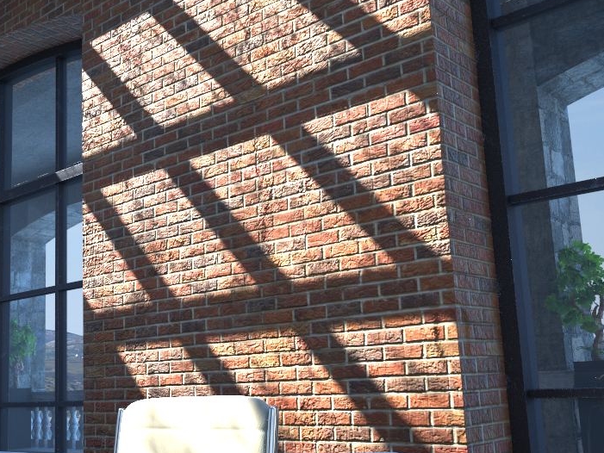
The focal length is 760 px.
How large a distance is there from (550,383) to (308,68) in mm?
1764

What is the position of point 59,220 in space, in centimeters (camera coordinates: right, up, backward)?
(-179, 4, -556)

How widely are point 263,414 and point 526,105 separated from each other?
7.43 feet

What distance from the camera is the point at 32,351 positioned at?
5.63 meters

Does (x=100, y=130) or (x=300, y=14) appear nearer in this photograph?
(x=300, y=14)

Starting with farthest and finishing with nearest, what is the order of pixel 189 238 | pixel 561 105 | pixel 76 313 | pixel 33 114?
pixel 33 114 > pixel 76 313 > pixel 189 238 > pixel 561 105

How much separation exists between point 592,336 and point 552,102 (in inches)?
39.5

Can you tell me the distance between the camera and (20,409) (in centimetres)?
564

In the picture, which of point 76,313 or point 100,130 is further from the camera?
point 76,313

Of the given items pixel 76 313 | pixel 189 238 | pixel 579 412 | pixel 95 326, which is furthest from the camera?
pixel 76 313

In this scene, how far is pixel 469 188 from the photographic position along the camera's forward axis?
10.7ft

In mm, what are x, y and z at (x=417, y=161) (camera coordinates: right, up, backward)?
(473, 266, -3192)

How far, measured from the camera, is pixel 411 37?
10.8 feet

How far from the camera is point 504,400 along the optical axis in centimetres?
321

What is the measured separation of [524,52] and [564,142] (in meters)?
0.47

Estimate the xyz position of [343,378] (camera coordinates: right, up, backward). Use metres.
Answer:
(0.18, -0.65, -3.28)

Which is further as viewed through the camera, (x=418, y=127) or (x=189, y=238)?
(x=189, y=238)

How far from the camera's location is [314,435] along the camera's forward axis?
3336mm

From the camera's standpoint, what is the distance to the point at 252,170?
377cm

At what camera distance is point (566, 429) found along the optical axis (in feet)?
10.4

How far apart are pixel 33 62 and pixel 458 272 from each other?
13.9ft

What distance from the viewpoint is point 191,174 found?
404 centimetres

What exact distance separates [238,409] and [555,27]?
8.03 feet
